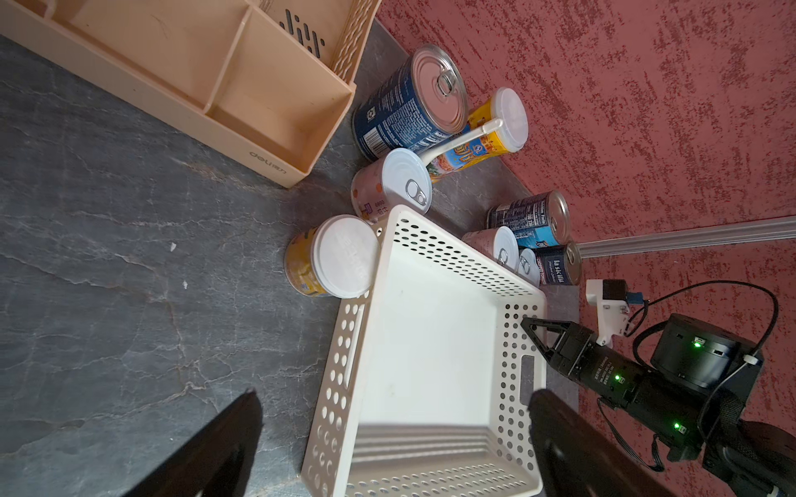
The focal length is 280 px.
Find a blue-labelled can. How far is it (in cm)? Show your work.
Pixel: (413, 112)
Endpoints: (384, 82), (441, 142)
Size in the image = √((441 - 384)² + (142 - 82)²) = 83 px
True size ≈ 8.5 cm
Depth = focal length × true size / size in the image = 280 × 8.5 / 83 = 28.7 cm
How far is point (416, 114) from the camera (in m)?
0.278
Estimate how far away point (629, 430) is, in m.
0.661
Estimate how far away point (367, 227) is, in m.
0.249
